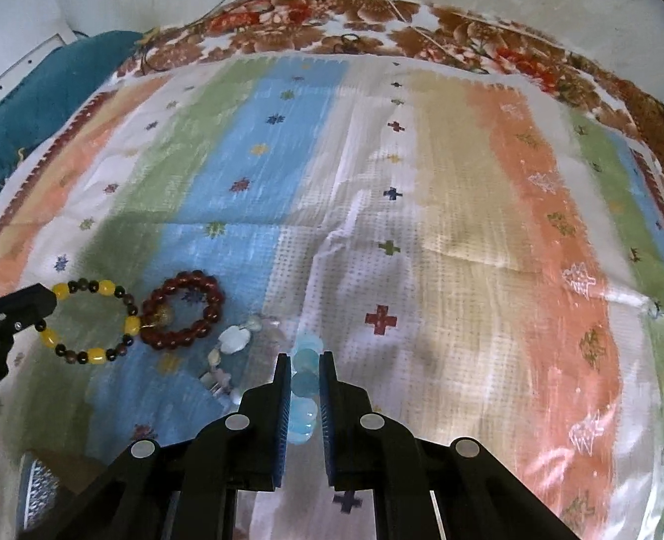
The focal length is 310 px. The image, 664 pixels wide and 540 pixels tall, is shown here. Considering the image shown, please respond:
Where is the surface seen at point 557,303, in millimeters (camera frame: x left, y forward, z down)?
(-184, 199, 23)

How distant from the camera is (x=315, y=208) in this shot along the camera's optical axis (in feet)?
0.815

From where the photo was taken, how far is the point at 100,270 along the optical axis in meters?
0.233

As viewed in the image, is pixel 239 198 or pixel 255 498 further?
pixel 239 198

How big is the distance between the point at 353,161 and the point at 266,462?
0.878ft

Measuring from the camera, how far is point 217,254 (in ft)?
0.763

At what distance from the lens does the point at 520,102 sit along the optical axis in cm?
37.3

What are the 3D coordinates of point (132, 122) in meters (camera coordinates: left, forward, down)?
(0.310, 0.369, -0.244)

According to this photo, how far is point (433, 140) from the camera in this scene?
30.0cm

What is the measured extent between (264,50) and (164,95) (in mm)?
214

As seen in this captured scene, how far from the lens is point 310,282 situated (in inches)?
8.39

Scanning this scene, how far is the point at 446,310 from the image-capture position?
0.197 m

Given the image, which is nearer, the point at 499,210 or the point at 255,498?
the point at 255,498

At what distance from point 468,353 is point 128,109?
0.610 metres

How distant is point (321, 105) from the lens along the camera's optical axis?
0.341 m

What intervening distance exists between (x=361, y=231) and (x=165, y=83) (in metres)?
0.510

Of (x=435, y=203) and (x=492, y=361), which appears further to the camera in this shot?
(x=435, y=203)

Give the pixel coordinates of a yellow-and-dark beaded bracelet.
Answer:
(89, 322)
